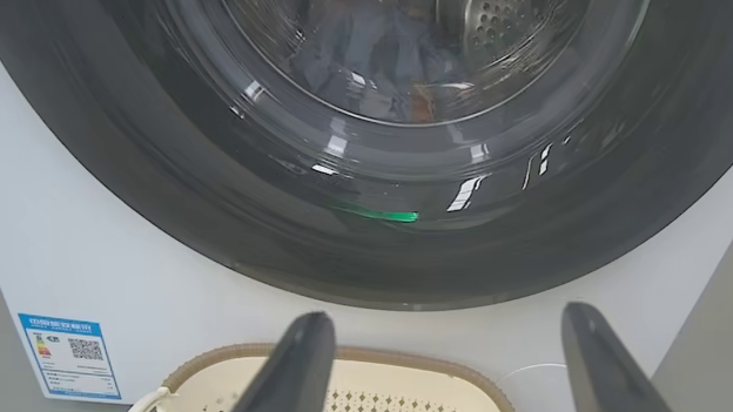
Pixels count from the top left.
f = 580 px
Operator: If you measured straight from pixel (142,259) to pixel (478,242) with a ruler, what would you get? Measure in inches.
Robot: 10.3 inches.
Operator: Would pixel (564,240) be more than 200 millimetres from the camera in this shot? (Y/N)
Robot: Y.
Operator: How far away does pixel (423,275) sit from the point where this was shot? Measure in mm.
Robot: 414 millimetres.
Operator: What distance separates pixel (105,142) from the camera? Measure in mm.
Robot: 381 millimetres.
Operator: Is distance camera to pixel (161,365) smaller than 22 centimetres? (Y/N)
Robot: N.
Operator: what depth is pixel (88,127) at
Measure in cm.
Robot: 37.6 centimetres.
